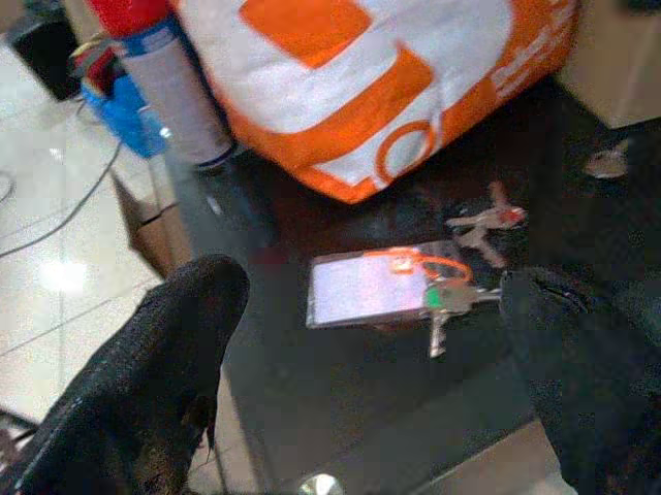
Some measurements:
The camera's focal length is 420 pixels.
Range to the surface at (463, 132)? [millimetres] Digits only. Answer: 359
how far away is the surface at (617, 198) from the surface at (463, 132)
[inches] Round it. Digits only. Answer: 5
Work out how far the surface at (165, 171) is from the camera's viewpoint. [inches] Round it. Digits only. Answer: 18
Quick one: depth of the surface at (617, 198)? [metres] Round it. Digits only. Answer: 0.31
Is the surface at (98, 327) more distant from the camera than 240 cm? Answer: no
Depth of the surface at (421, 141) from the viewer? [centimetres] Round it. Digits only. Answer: 33
